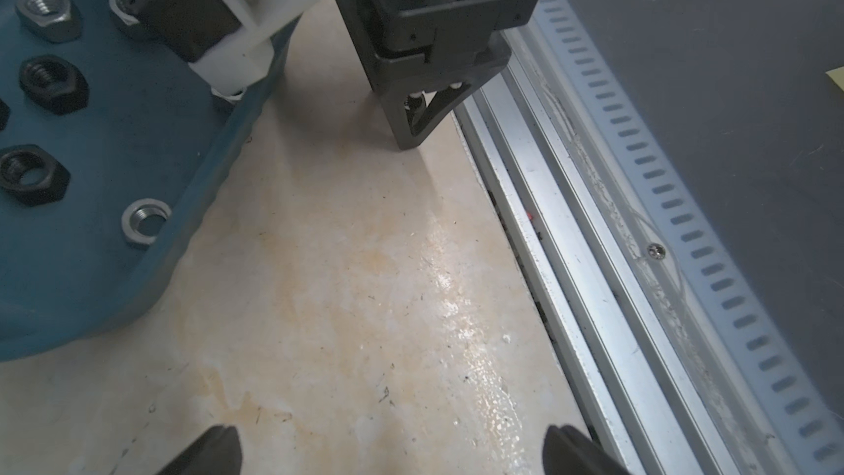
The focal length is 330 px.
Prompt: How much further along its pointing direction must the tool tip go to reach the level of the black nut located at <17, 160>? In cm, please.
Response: approximately 11.2 cm

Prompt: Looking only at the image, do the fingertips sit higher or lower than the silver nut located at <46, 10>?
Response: lower

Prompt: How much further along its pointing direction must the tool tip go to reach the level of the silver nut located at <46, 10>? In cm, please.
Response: approximately 17.7 cm

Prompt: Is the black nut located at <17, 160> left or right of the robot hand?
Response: left

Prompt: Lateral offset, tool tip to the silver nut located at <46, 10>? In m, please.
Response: 0.202 m to the left

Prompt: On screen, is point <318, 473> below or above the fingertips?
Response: below

